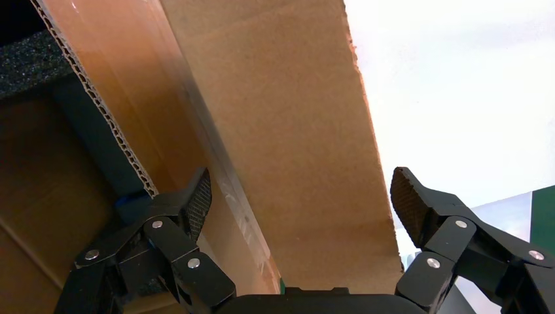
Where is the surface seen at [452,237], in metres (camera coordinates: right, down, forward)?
(0.061, 0.027, 0.097)

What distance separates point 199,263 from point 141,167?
104 millimetres

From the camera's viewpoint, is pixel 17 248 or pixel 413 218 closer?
pixel 413 218

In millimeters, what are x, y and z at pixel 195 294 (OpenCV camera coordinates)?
(-21, 37, 77)

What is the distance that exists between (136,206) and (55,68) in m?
0.235

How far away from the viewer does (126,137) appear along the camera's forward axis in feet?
0.539

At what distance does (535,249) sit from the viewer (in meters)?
0.093

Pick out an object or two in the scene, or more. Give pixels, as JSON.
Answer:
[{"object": "small box", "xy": [294, 131]}]

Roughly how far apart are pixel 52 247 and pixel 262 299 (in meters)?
0.413

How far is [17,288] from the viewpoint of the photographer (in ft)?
1.068

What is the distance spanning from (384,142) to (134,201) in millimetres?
397

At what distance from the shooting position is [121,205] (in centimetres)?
46.0

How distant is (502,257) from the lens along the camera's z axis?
0.310ft

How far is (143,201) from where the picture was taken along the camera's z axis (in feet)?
1.524

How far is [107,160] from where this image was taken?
45.1cm

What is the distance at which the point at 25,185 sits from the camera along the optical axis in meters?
0.356

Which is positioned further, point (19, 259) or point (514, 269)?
point (19, 259)
